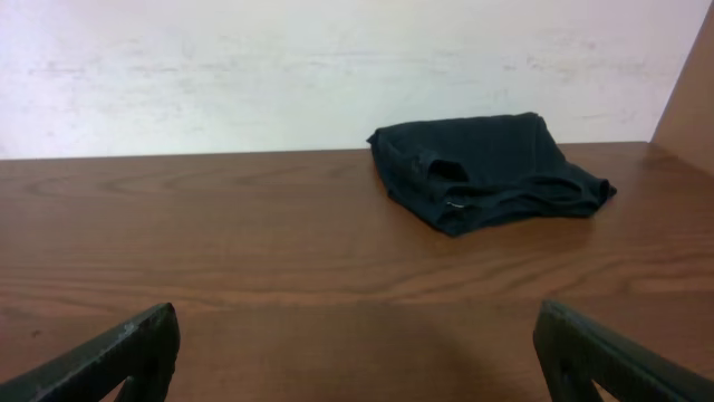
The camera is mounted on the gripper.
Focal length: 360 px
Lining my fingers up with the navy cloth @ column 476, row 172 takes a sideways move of 16 centimeters right.
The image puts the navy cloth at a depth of 47 centimeters.
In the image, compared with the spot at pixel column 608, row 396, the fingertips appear higher.
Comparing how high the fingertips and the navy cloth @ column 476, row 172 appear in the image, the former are lower.
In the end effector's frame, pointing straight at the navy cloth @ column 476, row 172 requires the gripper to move down.
